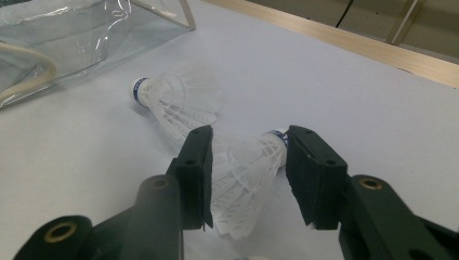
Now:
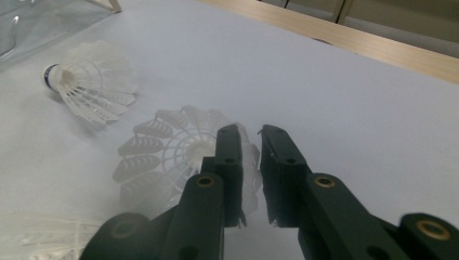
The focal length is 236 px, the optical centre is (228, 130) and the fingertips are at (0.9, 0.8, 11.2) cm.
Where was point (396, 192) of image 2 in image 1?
out of view
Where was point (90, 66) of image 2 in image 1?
[176, 82]
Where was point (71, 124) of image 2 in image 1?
[154, 138]
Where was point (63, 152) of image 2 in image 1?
[147, 167]
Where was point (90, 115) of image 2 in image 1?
[175, 132]
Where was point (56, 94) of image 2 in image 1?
[140, 107]
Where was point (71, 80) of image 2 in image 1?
[157, 95]
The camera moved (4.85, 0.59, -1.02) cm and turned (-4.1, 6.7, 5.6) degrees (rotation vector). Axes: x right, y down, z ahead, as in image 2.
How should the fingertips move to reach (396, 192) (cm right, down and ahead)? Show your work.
Match in image 1: out of view, so can't triangulate
Depth by eye ≈ 16.5 cm
Right of the camera ≈ 11.9 cm
Down from the camera ≈ 4.4 cm
From the fingertips = (right, down, depth) - fingertips = (11.9, 4.4, 16.5) - (0.9, 0.8, 11.2) = (11.0, 3.6, 5.3) cm
Between the fingers? no
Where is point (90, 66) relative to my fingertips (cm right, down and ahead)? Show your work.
Match in image 1: (176, 82)
Lens distortion: small
With the camera's turn undone = (176, 82) rotated by (4.1, -6.7, -5.6) degrees = (139, 69)
Shift in x = 139 - 90 = 49 px
Pixels from centre = 139 - 228 = -89 px
Depth = (focal length × move right - pixels from centre × move ahead) / shift = (236 × 4.85 - (-89) × (-1.02)) / 49 = (1144.6 - 90.78) / 49 = 1053.82 / 49 = 21.5 cm
Right of the camera ≈ -12.8 cm
Down from the camera ≈ -5.8 cm
From the fingertips = (right, down, depth) - fingertips = (-12.8, -5.8, 21.5) - (0.9, 0.8, 11.2) = (-13.7, -6.6, 10.3) cm
Between the fingers? no
